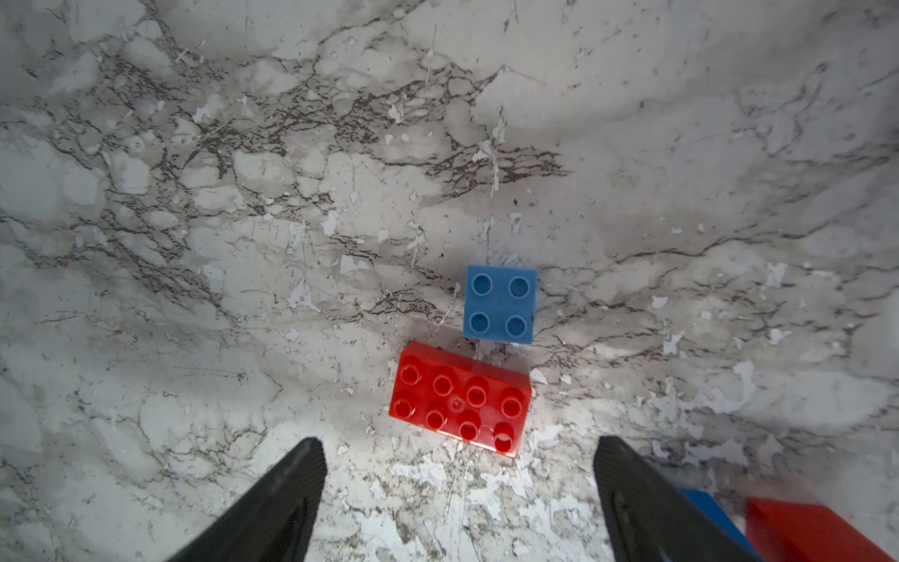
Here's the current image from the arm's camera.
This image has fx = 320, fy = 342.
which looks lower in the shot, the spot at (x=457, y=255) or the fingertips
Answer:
The fingertips are lower in the shot.
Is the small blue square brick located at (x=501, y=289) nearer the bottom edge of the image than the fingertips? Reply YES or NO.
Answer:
NO.
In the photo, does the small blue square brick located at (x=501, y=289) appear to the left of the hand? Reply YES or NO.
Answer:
NO
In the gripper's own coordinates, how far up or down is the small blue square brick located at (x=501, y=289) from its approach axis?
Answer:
Target offset 0.021 meters up.
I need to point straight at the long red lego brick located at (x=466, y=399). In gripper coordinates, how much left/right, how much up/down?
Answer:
You'd move 0.006 meters to the right and 0.025 meters down.
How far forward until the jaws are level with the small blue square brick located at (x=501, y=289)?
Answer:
Estimated 0.063 meters.
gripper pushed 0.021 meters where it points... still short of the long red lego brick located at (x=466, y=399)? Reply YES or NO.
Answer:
YES
